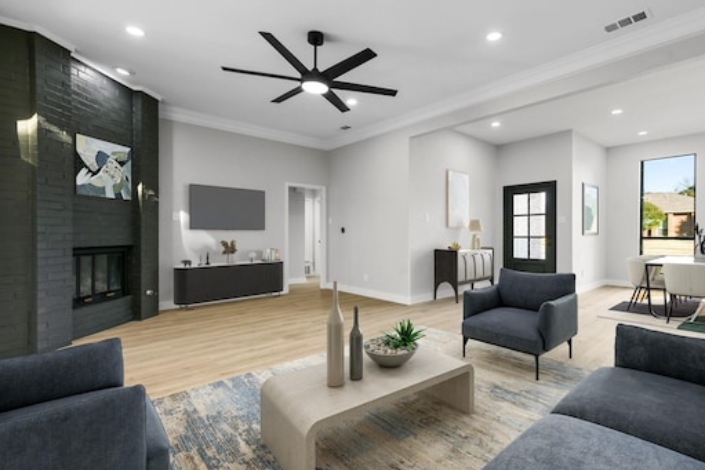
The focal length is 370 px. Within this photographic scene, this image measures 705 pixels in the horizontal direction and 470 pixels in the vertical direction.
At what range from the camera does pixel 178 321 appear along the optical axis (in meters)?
4.88

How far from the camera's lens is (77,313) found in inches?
169

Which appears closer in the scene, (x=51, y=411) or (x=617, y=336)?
(x=51, y=411)

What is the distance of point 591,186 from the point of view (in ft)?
22.1

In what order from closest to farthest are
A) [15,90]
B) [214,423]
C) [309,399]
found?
[309,399] → [214,423] → [15,90]

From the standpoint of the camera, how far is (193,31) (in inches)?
137

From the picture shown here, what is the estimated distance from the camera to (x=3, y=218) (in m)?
3.47

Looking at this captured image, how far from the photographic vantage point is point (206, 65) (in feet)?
13.7

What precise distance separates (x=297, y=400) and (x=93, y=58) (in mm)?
4337

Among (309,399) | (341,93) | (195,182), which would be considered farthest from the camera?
(195,182)

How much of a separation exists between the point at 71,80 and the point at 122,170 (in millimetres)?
1121

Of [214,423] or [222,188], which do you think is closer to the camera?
[214,423]

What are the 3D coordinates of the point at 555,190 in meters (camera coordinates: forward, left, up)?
(6.42, -3.69, 0.80)

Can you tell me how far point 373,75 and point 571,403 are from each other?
379cm

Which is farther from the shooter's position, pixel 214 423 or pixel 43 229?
pixel 43 229

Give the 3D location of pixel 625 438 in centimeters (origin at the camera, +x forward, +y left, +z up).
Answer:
(125, -98, -73)

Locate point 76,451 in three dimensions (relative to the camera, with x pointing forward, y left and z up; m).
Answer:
(1.18, 0.82, -0.65)

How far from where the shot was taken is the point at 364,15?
3.10 meters

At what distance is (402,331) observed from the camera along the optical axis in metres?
2.20

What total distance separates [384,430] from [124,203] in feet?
14.5

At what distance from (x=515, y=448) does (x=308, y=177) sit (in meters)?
6.36

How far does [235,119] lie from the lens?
19.9 ft

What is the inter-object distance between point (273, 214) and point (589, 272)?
601cm
